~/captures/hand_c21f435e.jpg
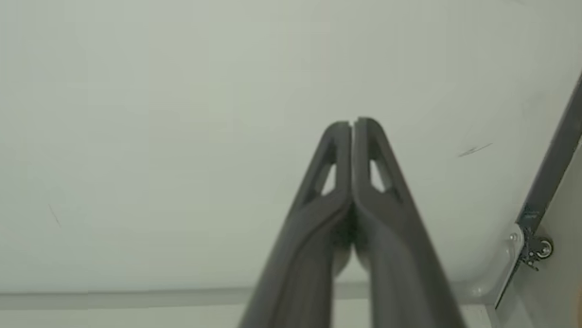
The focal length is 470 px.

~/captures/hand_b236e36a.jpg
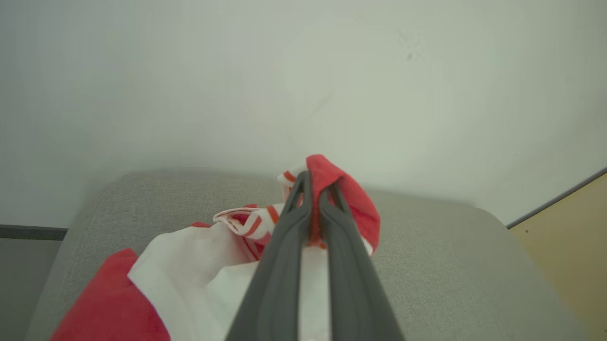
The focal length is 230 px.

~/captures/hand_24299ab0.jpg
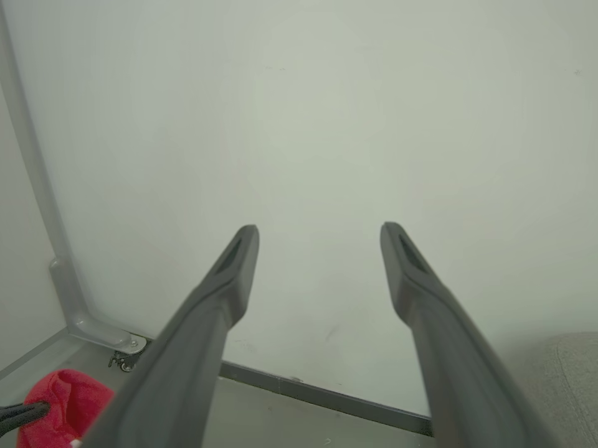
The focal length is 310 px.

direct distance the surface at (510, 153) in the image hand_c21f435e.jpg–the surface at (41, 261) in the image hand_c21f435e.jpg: 80.8 centimetres
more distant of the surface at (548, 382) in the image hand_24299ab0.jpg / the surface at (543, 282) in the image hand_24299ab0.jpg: the surface at (543, 282) in the image hand_24299ab0.jpg
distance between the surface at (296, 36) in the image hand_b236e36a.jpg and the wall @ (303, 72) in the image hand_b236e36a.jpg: 4.1 centimetres
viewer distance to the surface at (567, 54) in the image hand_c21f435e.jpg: 60.5 centimetres
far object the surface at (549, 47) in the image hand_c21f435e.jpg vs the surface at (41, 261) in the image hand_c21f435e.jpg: the surface at (41, 261) in the image hand_c21f435e.jpg
